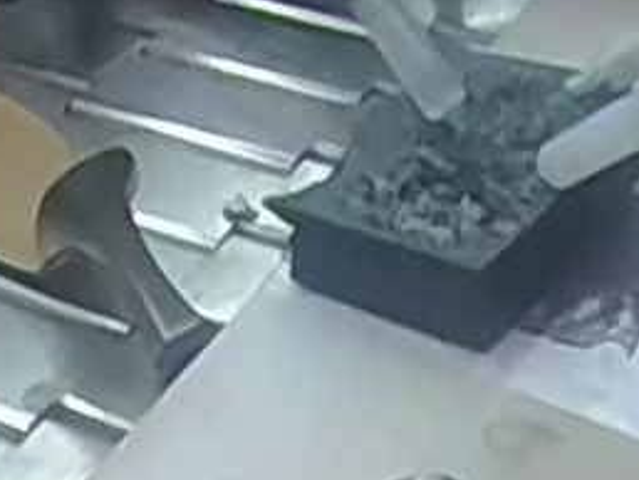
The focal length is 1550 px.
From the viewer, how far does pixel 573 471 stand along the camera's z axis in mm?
457

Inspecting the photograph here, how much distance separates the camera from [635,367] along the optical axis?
19.40 inches

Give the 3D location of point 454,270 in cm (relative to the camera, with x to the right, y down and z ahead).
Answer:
(4.3, 1.0, 49.1)

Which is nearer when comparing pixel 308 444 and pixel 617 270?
pixel 308 444

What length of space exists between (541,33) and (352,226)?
331mm

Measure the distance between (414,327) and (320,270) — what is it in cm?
3.8

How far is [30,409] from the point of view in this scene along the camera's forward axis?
57.9 centimetres

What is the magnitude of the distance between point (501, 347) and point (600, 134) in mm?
75

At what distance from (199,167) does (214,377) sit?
224mm

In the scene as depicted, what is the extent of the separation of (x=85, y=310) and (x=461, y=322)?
184 mm

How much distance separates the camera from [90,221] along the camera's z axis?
58.4 cm

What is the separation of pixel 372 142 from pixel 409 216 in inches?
1.46

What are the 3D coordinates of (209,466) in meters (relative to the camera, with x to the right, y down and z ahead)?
(-0.033, 0.068, 0.466)

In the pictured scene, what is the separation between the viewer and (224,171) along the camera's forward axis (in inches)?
27.69

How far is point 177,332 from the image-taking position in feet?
1.874

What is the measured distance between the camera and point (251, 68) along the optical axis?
78.9 cm

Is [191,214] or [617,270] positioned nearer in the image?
[617,270]

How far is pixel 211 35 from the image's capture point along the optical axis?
2.698 ft

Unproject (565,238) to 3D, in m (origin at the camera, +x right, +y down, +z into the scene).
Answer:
(0.082, 0.000, 0.514)

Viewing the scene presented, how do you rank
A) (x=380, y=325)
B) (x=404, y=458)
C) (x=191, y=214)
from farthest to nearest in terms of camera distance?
(x=191, y=214) > (x=380, y=325) > (x=404, y=458)

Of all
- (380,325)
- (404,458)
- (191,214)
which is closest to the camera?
(404,458)

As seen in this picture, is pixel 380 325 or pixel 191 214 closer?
pixel 380 325

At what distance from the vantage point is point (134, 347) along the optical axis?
0.602m
